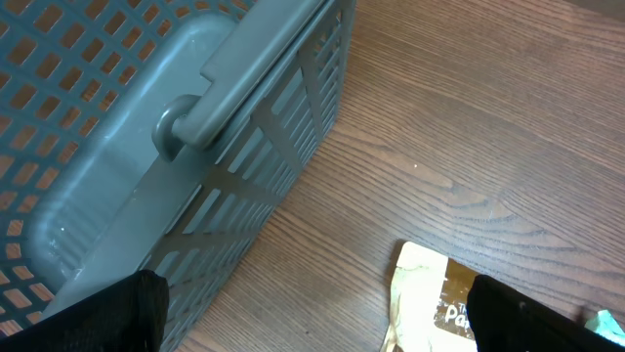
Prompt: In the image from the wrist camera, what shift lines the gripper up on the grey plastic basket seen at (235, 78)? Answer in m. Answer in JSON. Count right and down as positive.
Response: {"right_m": -0.026, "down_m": -0.054}

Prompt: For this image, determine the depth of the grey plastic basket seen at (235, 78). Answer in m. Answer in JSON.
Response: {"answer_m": 0.110}

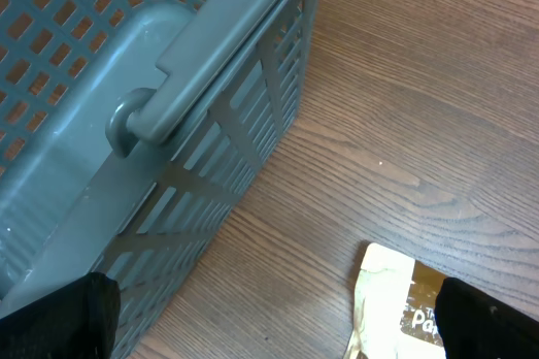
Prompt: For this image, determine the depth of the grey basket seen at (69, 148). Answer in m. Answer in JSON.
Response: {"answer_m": 0.378}

